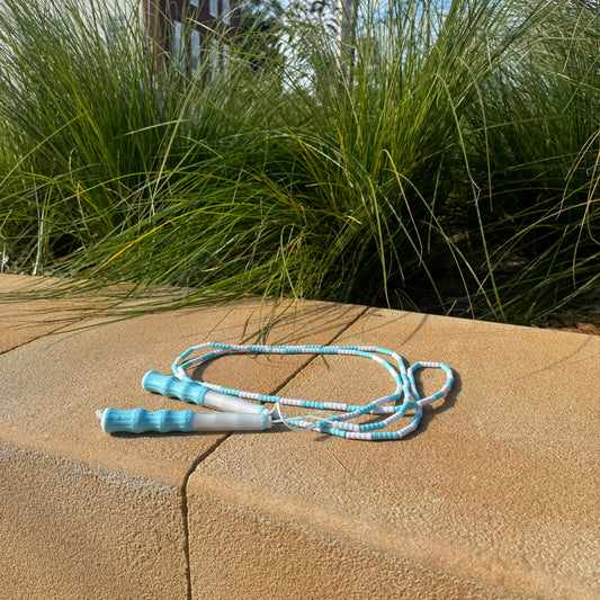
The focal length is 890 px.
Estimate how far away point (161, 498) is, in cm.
81.8
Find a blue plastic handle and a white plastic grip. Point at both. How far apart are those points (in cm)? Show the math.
Blue plastic handle: at (145, 421), depth: about 88.0 cm
White plastic grip: at (230, 421), depth: about 88.8 cm
Offset across the image: about 8.3 cm
Depth offset = 88.8 - 88.0 = 0.8 cm
Distance = sqrt(offset across the image^2 + depth offset^2) = sqrt(8.3^2 + 0.8^2) = 8.3 cm
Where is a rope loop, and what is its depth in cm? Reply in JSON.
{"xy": [346, 410], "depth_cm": 92.0}
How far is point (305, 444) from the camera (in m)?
0.871
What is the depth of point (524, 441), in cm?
86.8
